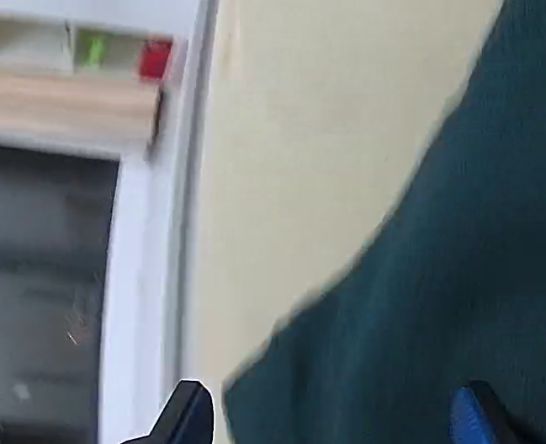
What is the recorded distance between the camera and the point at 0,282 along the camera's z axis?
7.730 feet

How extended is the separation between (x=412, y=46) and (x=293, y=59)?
0.174 meters

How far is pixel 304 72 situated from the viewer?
0.359m

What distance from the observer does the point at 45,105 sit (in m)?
2.388

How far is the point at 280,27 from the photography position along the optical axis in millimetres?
439

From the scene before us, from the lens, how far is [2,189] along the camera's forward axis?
2.472 meters

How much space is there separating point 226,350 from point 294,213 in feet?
0.568

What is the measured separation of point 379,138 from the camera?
0.799 feet

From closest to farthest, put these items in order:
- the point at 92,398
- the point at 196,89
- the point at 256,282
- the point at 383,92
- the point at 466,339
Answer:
the point at 466,339 < the point at 383,92 < the point at 256,282 < the point at 196,89 < the point at 92,398

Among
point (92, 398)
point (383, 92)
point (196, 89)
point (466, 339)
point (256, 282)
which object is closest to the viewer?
point (466, 339)

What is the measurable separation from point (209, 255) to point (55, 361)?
83.75 inches

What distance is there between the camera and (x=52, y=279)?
8.034 ft

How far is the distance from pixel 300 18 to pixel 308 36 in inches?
1.36

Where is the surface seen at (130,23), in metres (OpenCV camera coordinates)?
(-0.604, -0.825, 2.002)

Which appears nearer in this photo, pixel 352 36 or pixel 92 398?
pixel 352 36

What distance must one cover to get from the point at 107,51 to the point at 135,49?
0.146 m

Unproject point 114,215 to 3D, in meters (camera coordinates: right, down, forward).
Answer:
(-0.802, -0.042, 2.553)

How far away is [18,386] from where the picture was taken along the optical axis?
223.6cm

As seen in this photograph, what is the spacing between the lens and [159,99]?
2.520 metres

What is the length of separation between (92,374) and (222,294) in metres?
2.164

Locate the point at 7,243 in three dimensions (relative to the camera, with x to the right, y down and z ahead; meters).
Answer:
(-1.361, 0.083, 2.416)

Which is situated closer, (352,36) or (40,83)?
(352,36)

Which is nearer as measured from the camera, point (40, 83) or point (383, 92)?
point (383, 92)
